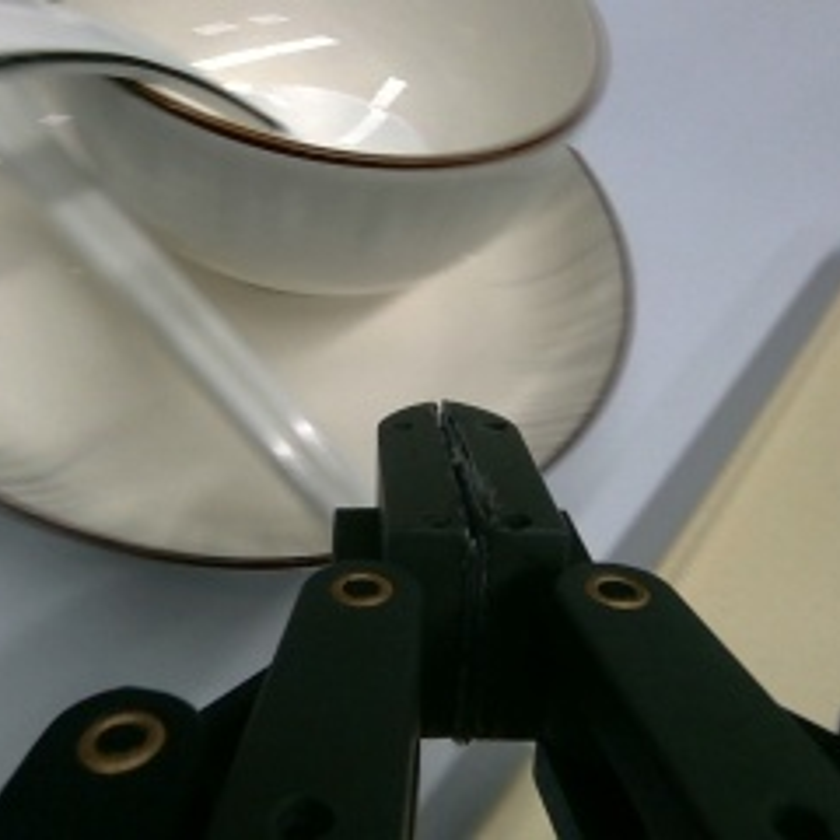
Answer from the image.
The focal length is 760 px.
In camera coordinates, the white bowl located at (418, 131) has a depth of 8 inches.
